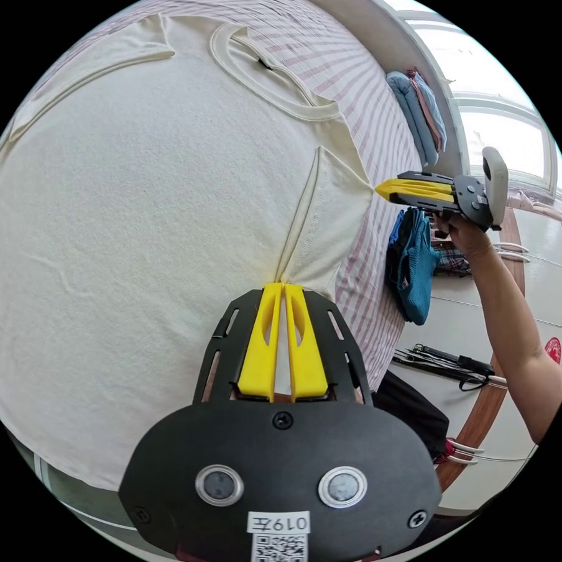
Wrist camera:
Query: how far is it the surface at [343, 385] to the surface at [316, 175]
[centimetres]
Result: Around 22.8 cm
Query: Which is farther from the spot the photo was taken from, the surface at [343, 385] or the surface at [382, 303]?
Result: The surface at [382, 303]
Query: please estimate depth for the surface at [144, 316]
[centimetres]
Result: Around 11.2 cm
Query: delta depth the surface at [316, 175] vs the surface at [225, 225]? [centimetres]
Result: Around 5.6 cm
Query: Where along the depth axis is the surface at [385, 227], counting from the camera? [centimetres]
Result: Around 37.9 cm
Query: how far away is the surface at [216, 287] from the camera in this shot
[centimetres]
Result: Around 14.9 cm
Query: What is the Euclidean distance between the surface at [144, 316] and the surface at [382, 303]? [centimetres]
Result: Around 46.3 cm
